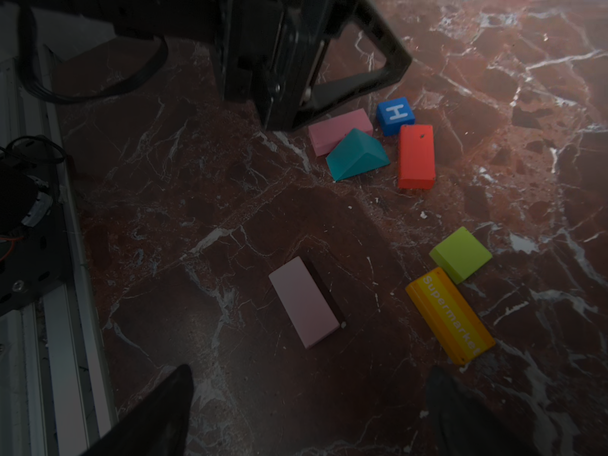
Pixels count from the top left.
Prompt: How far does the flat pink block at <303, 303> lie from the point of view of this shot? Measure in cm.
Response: The camera is 19.7 centimeters from the flat pink block at <303, 303>.

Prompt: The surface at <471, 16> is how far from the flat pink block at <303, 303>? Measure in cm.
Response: About 39.7 centimeters, straight-line.

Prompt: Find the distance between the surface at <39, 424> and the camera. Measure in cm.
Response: 19.8 centimeters or so.

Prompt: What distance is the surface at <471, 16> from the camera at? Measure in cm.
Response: Roughly 32.9 centimeters.

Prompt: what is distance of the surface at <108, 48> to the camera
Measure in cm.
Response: It's about 40.4 centimeters away.

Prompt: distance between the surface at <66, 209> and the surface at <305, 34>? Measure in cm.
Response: Just about 31.8 centimeters.

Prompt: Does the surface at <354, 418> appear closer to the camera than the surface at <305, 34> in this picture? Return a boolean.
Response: False

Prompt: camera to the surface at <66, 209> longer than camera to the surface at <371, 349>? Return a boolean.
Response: True

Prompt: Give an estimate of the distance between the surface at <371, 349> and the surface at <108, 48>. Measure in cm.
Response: I'd say 53.8 centimeters.

